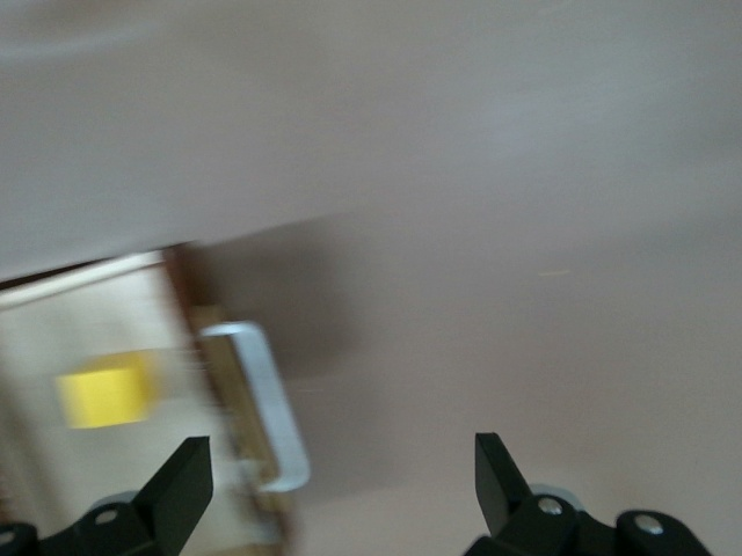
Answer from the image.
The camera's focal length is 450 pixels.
- Determine if the end effector, advanced 10 cm along its pointing direction, would still be short of the yellow block. (yes/no)
- yes
- Relative to the TCP, is the yellow block off to the right? (yes/no)
- no
